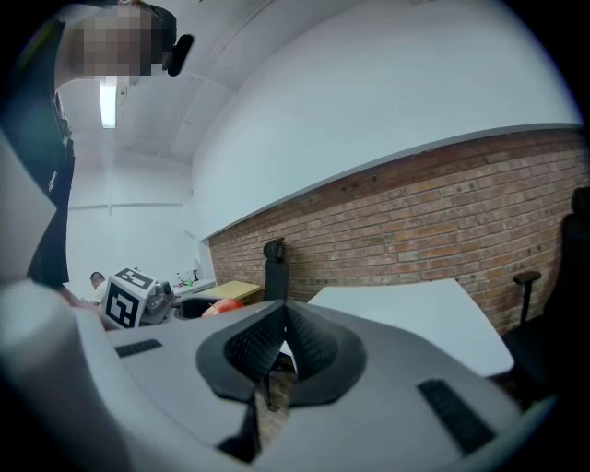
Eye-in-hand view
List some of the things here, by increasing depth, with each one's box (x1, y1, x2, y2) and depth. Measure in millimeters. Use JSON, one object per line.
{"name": "red round object", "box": [202, 299, 244, 317], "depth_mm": 190}
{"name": "black office chair", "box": [263, 238, 289, 301], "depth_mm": 962}

